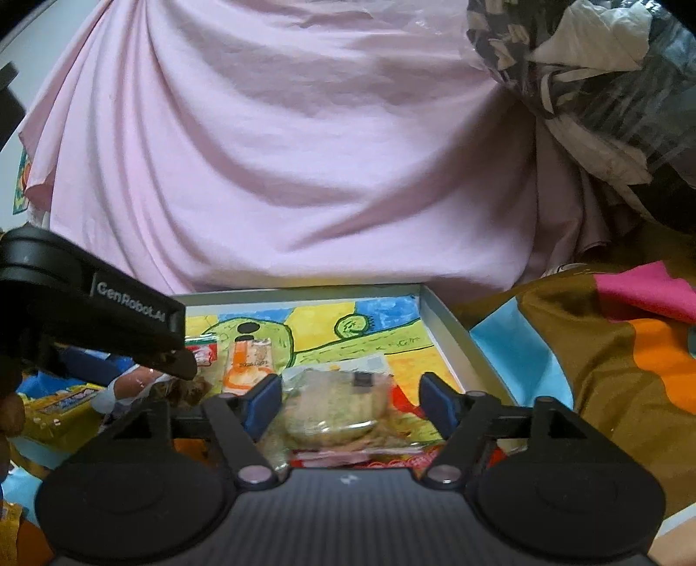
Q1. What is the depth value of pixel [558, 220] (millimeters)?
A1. about 336 mm

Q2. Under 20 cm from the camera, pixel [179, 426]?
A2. yep

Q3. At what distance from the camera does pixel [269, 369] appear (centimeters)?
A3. about 19.7 cm

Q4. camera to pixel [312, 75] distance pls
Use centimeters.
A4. about 35.4 cm

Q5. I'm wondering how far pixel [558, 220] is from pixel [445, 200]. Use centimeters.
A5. about 15.1 cm

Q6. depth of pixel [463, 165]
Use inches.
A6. about 14.2 in

